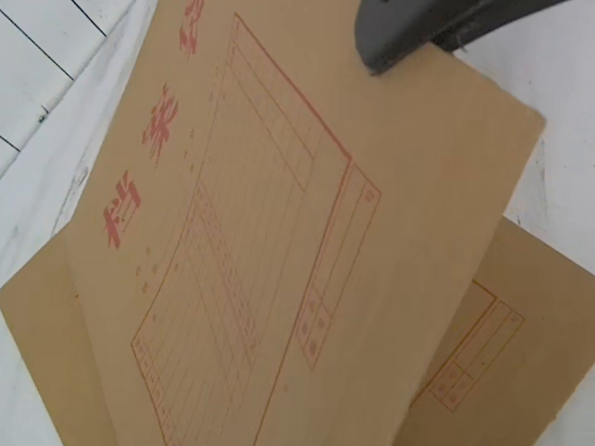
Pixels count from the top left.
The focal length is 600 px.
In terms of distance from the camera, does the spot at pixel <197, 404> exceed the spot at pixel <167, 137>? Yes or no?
No.

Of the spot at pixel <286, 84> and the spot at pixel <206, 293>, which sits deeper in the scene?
The spot at pixel <206, 293>.

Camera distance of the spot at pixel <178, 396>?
0.252 m.

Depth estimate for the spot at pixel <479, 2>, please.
0.118 m.

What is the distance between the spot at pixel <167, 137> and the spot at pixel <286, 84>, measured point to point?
0.110 m.

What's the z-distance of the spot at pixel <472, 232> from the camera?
0.117 m.

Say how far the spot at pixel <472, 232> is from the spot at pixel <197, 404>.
0.151 m.

